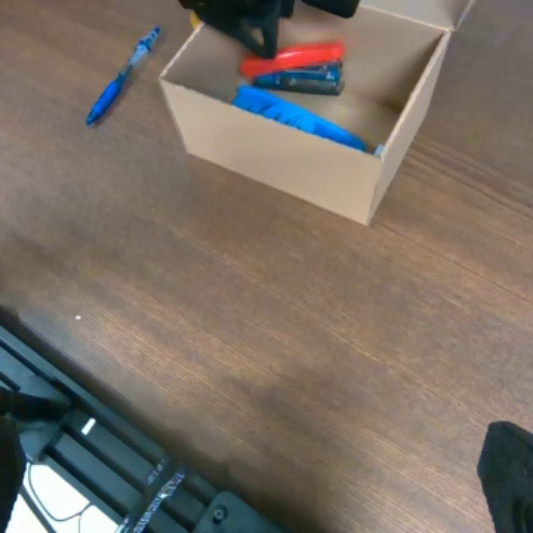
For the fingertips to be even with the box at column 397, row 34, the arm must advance 15 inches.
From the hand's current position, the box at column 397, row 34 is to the right.
